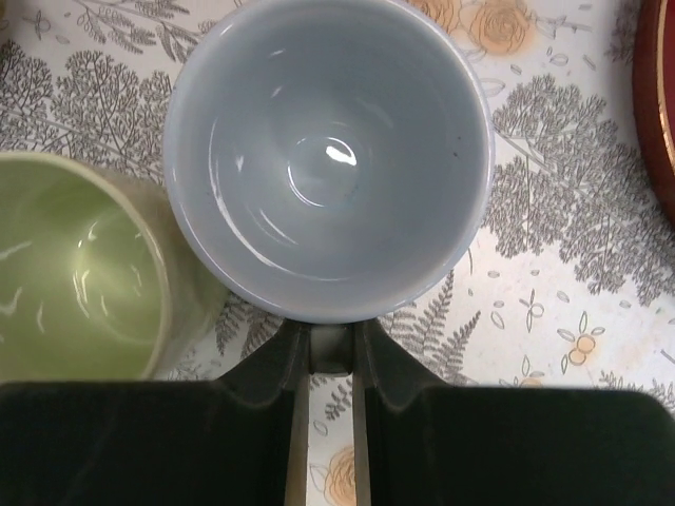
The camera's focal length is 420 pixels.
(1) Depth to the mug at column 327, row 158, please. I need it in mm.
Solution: ~154 millimetres
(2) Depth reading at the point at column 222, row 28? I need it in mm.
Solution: ~104 millimetres
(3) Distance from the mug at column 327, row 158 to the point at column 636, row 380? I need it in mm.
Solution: ~198 millimetres
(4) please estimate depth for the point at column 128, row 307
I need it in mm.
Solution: ~203 millimetres
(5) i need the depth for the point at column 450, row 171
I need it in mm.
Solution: ~124 millimetres
